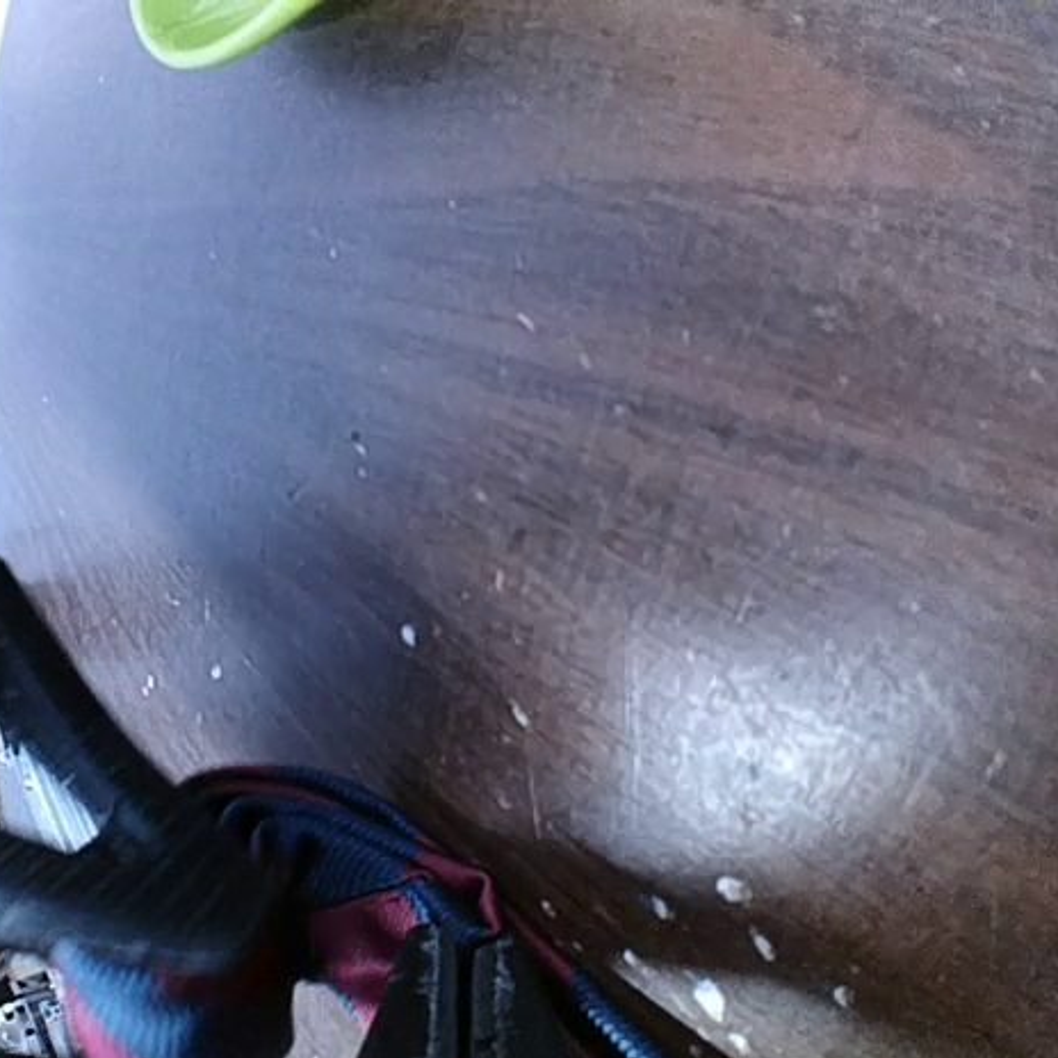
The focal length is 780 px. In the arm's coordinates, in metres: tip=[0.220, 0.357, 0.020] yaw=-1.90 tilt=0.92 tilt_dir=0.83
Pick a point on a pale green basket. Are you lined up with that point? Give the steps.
Pale green basket: pixel (185, 33)
Spot straight below the gripper: (509, 935)
Error right in the image ~ -0.052 m
Error up in the image ~ 0.142 m
Image right, in the arm's axes = (cos(yaw), sin(yaw)) = (cos(-1.90), sin(-1.90)) = (-0.323, -0.946)
Image up, in the arm's axes = (-sin(yaw), cos(yaw)) = (0.946, -0.323)
Move = error right * image right + error up * image up = -0.052 * (-0.323, -0.946) + 0.142 * (0.946, -0.323) = (0.151, 0.003) m
New position = tip + move = (0.220, 0.357) + (0.151, 0.003) = (0.371, 0.360) m
Length of the move = sqrt(0.151**2 + 0.003**2) = 0.151 m
Lined up (within 0.02 m)? 0.151 >= 0.02, so no
